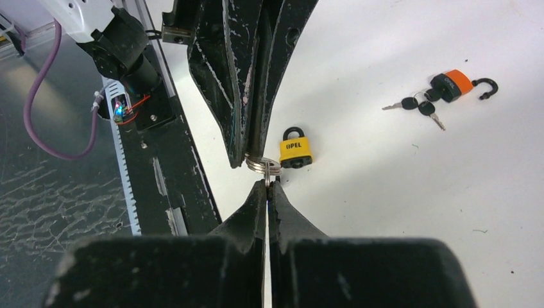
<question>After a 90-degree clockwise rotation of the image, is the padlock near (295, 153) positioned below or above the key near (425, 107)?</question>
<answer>above</answer>
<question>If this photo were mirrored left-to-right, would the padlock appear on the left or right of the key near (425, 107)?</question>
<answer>right</answer>
